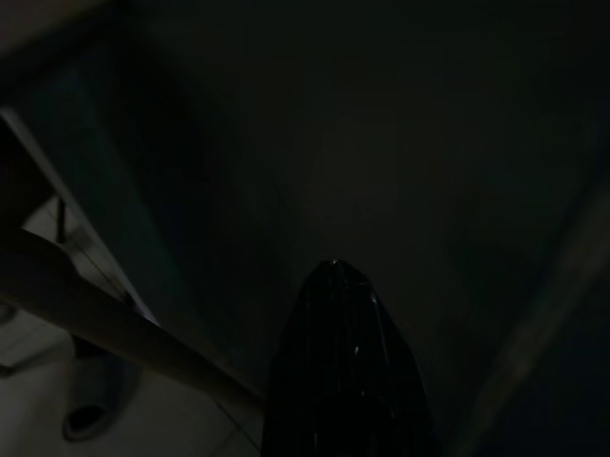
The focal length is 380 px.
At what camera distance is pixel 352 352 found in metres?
0.073

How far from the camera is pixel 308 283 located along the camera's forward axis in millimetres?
94

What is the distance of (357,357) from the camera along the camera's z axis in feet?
0.237

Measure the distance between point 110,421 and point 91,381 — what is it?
0.313 feet

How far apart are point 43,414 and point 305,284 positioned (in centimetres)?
100.3

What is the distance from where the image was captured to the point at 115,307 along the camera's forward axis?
0.397 m

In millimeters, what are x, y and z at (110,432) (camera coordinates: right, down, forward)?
(-416, 434, 790)

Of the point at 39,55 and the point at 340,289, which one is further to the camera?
the point at 39,55

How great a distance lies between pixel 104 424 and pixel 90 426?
28mm

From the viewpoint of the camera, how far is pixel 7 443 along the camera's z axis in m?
0.787

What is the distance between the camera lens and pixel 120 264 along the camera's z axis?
587 millimetres

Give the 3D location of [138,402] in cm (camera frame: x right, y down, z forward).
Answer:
(-37.0, 38.4, 82.4)

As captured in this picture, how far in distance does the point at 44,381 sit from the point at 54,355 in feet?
0.193

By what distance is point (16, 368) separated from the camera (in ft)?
2.869

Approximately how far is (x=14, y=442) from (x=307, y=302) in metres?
1.029

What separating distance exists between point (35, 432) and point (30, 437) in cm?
1.2

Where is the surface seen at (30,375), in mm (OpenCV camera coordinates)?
(-638, 342, 862)

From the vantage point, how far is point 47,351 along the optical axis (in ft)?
2.941

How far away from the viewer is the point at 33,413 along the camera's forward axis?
2.678ft
